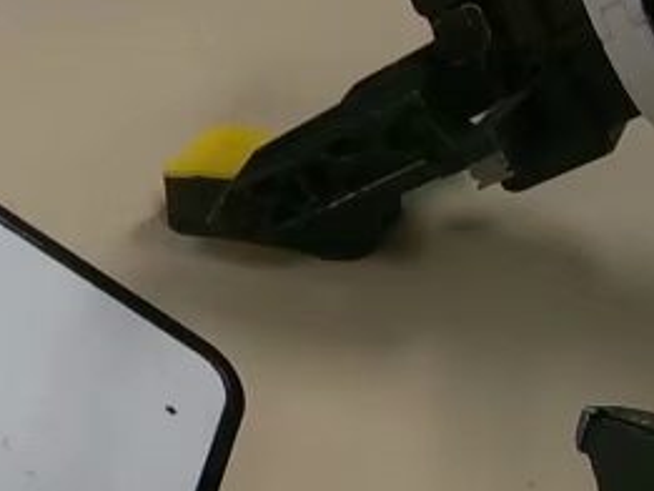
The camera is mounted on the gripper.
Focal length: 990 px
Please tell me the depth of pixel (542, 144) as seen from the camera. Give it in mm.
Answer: The depth is 254 mm.
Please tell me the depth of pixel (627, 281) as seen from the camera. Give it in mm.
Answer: The depth is 278 mm.
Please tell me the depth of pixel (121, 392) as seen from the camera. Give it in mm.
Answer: The depth is 196 mm.
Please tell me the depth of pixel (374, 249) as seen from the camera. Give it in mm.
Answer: The depth is 293 mm.
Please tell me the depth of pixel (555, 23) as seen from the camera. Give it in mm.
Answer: The depth is 240 mm.
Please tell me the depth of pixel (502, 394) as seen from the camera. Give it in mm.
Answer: The depth is 241 mm.
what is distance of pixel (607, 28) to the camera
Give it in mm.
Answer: Maybe 237 mm.
